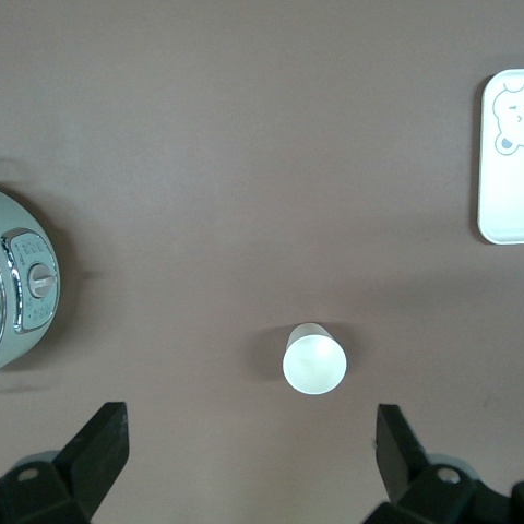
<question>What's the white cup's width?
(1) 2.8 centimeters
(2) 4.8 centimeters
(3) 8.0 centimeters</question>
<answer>(3)</answer>
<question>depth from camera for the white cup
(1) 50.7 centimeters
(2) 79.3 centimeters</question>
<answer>(1)</answer>
